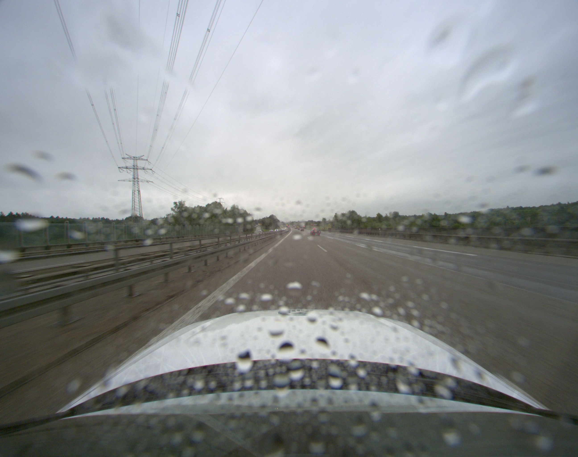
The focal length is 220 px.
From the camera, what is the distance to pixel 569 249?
465 inches

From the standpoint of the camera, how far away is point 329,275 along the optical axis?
23.4 feet

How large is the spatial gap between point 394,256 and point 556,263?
19.7 ft

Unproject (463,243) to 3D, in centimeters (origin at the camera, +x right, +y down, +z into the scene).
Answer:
(1486, 140, 1886)

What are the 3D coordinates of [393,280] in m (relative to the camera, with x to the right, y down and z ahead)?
(3.00, 1.55, 6.43)

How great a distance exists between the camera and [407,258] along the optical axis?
35.7 ft

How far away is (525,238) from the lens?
47.9 ft

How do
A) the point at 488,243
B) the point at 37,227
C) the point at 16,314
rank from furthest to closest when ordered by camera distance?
the point at 37,227
the point at 488,243
the point at 16,314

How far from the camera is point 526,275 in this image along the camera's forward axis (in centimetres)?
669

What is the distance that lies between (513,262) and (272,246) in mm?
15780

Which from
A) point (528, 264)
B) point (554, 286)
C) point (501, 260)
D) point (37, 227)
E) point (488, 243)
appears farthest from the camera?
point (37, 227)

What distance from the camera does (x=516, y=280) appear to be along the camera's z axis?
6109 millimetres

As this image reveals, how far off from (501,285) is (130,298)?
8.94m

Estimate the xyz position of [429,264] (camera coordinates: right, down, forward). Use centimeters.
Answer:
(578, 156, 917)

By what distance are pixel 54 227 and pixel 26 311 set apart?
2949 centimetres

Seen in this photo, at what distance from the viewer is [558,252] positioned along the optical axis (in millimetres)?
11465

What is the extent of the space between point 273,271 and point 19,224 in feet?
88.3

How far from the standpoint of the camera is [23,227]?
20.0 metres

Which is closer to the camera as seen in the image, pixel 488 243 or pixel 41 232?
pixel 488 243

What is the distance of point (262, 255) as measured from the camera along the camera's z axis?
1302cm

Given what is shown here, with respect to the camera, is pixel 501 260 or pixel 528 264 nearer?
pixel 528 264

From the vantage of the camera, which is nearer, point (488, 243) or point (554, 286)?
point (554, 286)

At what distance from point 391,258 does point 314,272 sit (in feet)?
17.1
